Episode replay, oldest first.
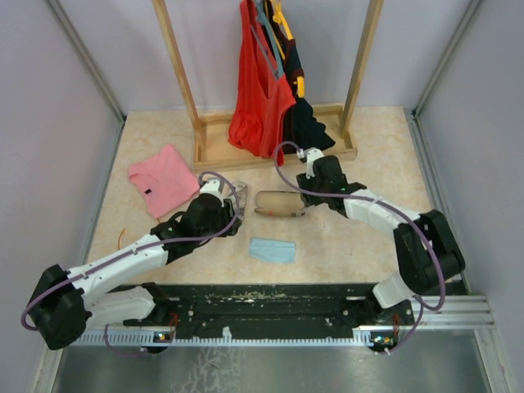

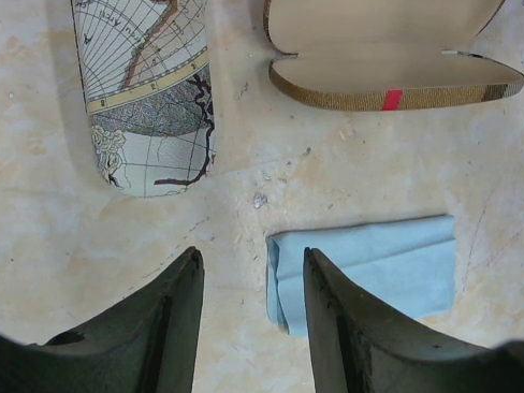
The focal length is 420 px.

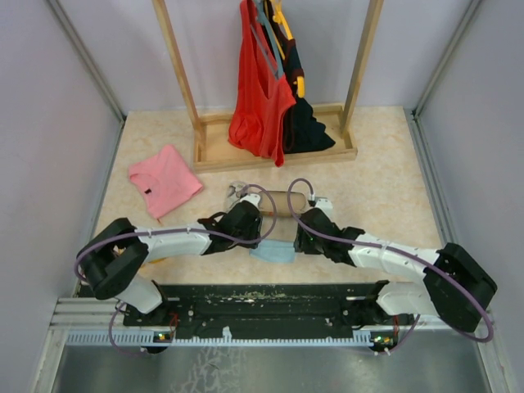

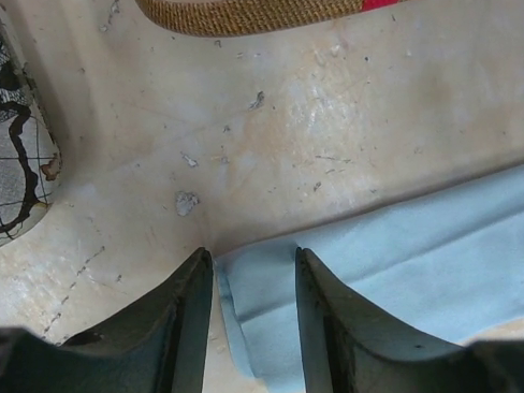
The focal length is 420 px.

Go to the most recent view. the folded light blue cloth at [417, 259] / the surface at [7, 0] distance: 16.8 cm.
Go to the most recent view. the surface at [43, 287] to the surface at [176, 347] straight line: 8.6 cm.
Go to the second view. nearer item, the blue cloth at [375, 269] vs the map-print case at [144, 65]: The map-print case.
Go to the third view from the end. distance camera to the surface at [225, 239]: 24.3 cm.
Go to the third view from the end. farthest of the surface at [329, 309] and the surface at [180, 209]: The surface at [180, 209].
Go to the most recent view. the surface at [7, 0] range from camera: 12.4 cm.
